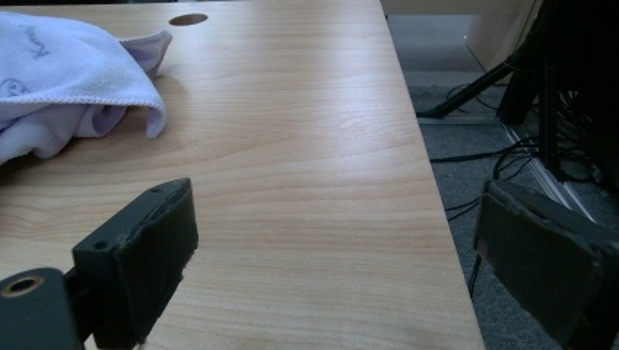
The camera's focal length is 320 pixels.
1. between the surface at column 507, row 203 and the surface at column 575, row 175 which is further from camera
The surface at column 575, row 175
2. The surface at column 507, row 203 from the surface at column 516, row 241, distance?
0.4 inches
3. Please report the distance between the lens and the surface at column 254, row 220.
6.3 inches
4. For my depth test, please say which of the surface at column 415, row 140 and the surface at column 516, row 241 is the farther object.
The surface at column 415, row 140
